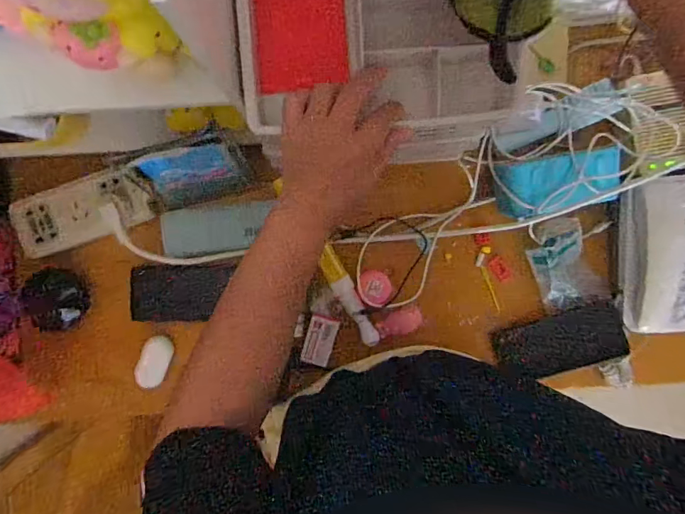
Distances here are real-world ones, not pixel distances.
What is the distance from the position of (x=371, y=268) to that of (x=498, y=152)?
22.0 centimetres

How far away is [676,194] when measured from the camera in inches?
23.05

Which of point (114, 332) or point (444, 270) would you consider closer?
point (444, 270)

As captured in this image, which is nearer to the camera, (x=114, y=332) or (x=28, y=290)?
(x=28, y=290)

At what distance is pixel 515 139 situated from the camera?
0.564 m

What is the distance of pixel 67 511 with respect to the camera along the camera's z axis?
2.421 feet

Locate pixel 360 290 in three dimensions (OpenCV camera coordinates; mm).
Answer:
(25, 43, 588)

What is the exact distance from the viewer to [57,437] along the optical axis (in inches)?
29.00

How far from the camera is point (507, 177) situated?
560 millimetres

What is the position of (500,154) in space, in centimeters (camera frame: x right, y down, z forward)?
(20.0, -13.1, 56.1)

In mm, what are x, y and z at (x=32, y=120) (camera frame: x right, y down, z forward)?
(-306, -135, 428)

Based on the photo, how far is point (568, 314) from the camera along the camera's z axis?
0.617m

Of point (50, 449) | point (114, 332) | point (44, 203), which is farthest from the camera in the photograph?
point (114, 332)

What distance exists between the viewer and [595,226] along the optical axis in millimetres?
639

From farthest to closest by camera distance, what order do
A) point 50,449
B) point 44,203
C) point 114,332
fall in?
point 114,332
point 50,449
point 44,203

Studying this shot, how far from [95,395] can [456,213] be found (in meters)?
0.701

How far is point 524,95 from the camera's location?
545 mm

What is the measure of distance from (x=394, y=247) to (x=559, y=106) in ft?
0.884

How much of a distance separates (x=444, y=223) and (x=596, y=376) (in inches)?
12.28

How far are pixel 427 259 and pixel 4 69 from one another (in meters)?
0.498

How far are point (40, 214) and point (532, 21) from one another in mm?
595

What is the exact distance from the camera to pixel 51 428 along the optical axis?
2.390 feet

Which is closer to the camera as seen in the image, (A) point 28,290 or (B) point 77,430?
(A) point 28,290
